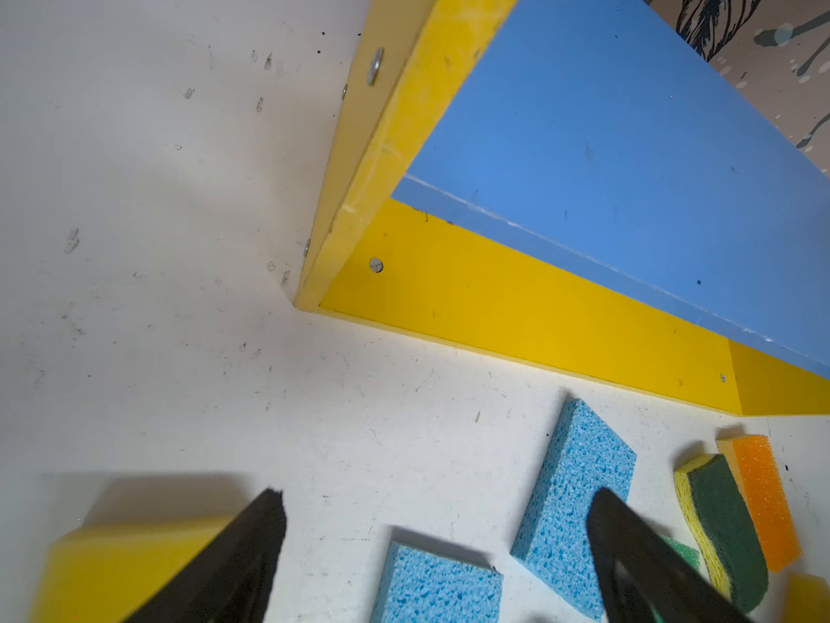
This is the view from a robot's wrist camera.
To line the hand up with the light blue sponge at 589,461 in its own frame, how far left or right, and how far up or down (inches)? Right 4.9 inches / down 5.4 inches.
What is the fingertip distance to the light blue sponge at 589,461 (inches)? Roughly 8.9 inches.
